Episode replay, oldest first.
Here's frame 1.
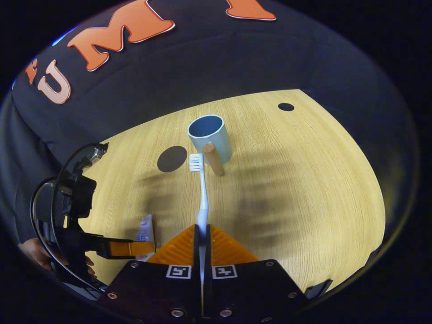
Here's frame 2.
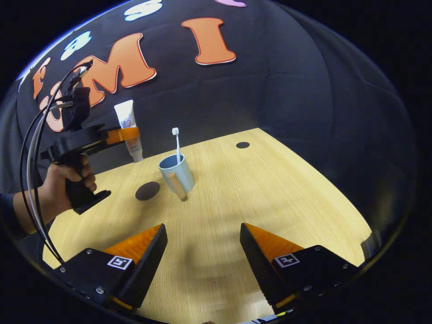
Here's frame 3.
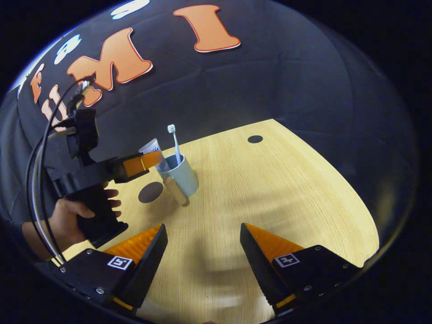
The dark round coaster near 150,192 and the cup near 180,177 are 0.167 m apart.
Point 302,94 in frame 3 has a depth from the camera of 0.447 m.
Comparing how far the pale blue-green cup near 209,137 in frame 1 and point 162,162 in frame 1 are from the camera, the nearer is the pale blue-green cup near 209,137 in frame 1.
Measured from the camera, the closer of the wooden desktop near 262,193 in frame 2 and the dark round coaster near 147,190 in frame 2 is the wooden desktop.
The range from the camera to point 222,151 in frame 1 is 0.298 m.
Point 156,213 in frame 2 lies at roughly 0.326 m from the camera.
